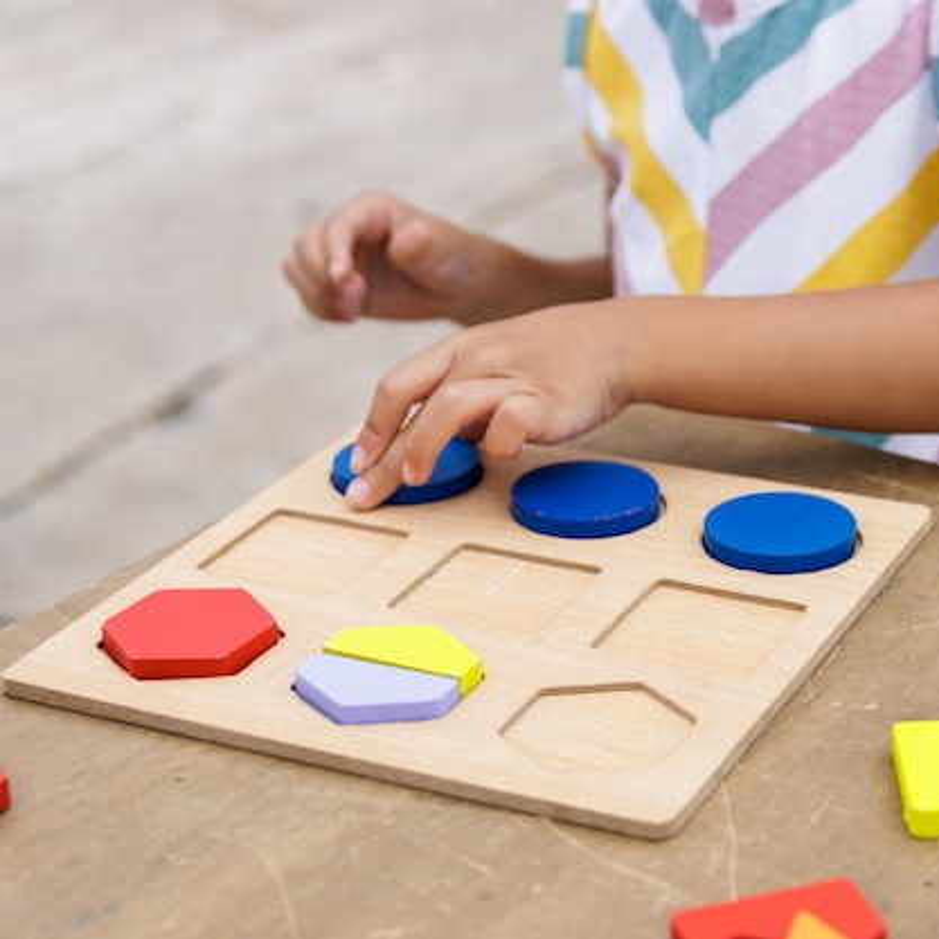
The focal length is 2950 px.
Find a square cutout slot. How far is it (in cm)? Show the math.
Location: (496, 591)
Opposite edges: (392, 602), (591, 582)
Size in the image = √((591 - 392)² + (602 - 582)²) = 200 px
Real size ≈ 7.0 cm
Depth = focal length × real size / size in the image = 2950 × 7.0 / 200 = 103.2 cm
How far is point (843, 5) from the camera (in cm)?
130.3
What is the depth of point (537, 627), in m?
1.004
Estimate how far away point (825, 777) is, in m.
0.936
